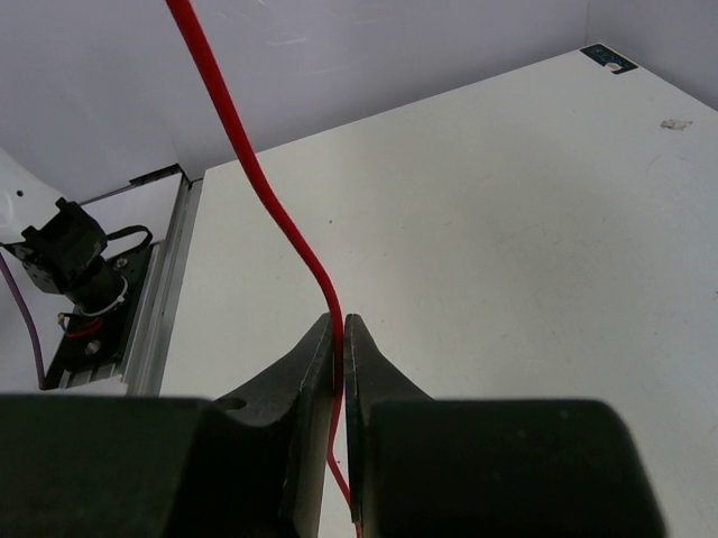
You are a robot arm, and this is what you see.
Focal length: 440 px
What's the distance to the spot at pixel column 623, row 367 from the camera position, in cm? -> Approximately 34.8cm.
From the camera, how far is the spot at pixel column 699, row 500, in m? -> Approximately 0.279m.
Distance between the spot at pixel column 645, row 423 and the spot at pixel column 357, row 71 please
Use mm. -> Approximately 638mm.
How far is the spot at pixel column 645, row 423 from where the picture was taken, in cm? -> Approximately 31.6cm.
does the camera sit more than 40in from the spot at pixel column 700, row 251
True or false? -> False.
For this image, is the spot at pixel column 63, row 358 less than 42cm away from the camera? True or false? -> False.
